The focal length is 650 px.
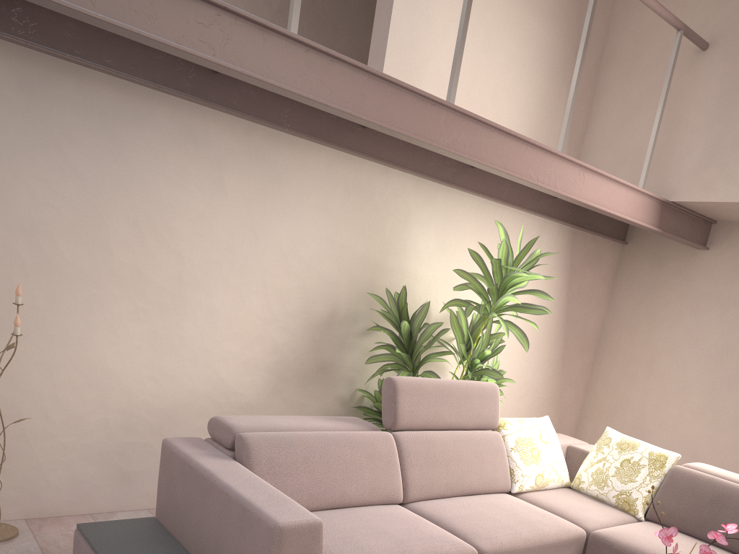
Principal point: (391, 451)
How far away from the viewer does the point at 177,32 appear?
2.30m

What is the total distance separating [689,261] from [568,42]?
1805mm

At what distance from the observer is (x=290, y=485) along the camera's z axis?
2.69 metres

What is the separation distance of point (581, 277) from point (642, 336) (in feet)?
2.31

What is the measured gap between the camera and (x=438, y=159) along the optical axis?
158 inches

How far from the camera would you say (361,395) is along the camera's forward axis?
4195 millimetres

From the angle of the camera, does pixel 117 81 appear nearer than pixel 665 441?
Yes

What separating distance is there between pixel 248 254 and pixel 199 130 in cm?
61

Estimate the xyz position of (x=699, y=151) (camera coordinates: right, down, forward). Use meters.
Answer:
(2.01, -1.95, 4.26)

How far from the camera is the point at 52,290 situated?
292 centimetres

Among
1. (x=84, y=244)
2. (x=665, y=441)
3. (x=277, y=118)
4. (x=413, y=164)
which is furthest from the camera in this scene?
(x=665, y=441)

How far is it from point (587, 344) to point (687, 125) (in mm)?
1771

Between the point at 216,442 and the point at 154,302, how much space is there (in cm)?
90

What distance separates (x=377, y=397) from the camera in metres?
4.04

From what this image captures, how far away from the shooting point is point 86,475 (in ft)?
10.7

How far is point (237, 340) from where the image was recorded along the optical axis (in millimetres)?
3548

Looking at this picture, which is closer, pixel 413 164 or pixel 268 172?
pixel 268 172

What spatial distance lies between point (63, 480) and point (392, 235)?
2.31m

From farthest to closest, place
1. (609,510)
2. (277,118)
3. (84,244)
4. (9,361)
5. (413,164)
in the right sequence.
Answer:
1. (413,164)
2. (609,510)
3. (277,118)
4. (84,244)
5. (9,361)

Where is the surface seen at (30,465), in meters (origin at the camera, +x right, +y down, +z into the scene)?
(-1.70, 0.07, 3.08)

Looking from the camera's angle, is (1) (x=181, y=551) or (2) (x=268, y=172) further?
(2) (x=268, y=172)

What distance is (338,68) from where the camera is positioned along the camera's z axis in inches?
107

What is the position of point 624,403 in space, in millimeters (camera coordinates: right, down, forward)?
(1944, -402, 5459)
